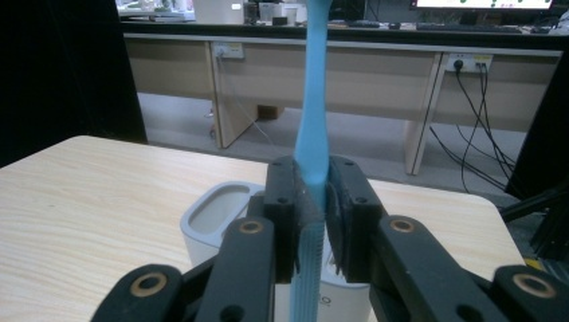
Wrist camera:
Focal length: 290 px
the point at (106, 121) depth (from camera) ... 1.41 m
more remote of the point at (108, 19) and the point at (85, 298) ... The point at (108, 19)
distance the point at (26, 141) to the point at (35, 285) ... 1.20 m
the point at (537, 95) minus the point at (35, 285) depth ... 0.99 m
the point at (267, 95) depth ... 1.63 m
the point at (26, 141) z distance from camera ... 1.18 m
